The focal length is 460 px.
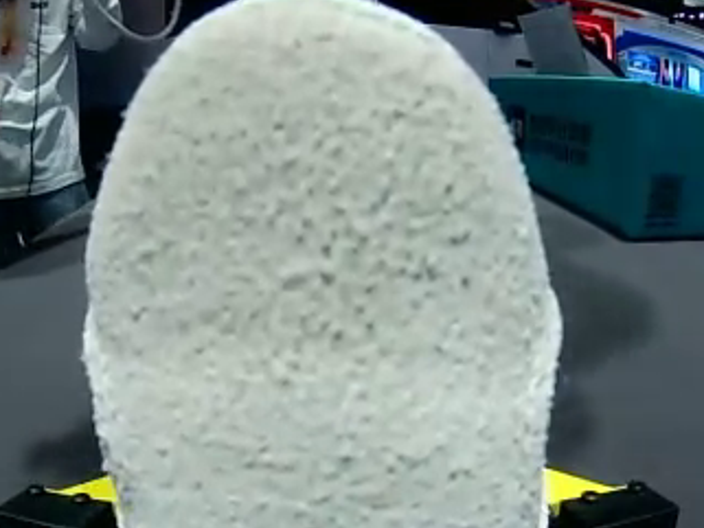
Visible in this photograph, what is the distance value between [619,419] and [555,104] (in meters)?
0.40

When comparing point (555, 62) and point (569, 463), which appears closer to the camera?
point (569, 463)

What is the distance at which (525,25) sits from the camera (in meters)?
0.82

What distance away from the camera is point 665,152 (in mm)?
329

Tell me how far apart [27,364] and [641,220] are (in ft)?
1.53

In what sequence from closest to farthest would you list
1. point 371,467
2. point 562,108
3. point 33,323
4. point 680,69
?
1. point 371,467
2. point 33,323
3. point 562,108
4. point 680,69

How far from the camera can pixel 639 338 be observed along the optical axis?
215 mm

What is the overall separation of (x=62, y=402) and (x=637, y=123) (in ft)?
1.46

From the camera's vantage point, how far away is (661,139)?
0.33 m

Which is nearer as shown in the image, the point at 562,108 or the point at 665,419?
the point at 665,419

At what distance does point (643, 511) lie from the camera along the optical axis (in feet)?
0.20

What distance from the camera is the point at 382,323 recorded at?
0.163ft

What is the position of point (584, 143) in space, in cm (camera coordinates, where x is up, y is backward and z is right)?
(12.4, -41.6, 23.2)

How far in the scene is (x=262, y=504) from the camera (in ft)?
0.15

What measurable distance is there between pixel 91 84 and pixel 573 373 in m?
2.77

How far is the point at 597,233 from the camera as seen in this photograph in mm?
381

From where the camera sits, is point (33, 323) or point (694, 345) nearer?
point (694, 345)

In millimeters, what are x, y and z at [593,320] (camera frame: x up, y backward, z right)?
(-30, -237, 136)

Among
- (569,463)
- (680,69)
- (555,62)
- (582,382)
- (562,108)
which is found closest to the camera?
(569,463)

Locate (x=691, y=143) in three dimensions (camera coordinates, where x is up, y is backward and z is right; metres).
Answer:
(0.115, -0.327, 0.305)

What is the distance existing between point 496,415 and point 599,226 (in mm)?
416

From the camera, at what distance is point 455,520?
49 mm

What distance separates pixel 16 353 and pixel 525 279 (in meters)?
0.28
